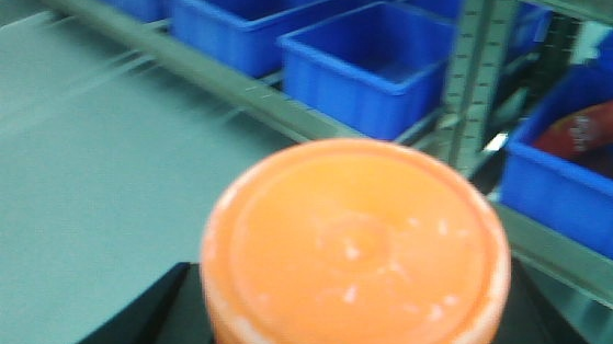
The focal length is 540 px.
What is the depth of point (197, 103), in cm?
186.3
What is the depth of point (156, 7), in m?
1.592
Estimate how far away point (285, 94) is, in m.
1.395
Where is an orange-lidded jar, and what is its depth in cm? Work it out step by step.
Position in the image: (355, 264)
Edge pixels: (202, 283), (510, 283)
Span in the image = 510 - 202 = 308 px
Actual span ≈ 5.0 cm
Depth = focal length × actual span / span in the image = 540 × 5.0 / 308 = 8.8 cm
